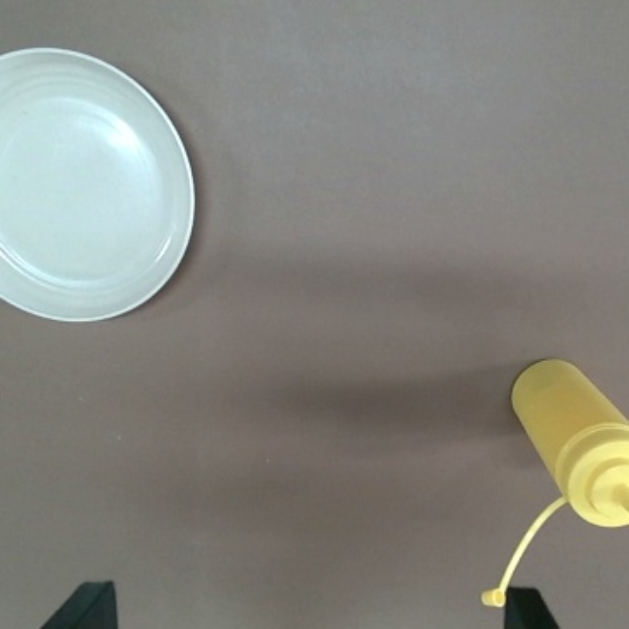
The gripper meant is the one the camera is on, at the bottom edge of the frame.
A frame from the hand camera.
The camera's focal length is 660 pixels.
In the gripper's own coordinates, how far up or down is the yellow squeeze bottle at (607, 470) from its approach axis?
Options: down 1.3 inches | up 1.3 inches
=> down 1.3 inches
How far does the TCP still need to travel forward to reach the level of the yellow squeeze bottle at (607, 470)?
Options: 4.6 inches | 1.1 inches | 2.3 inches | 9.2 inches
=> 9.2 inches
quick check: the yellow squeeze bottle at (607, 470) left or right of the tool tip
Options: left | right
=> right
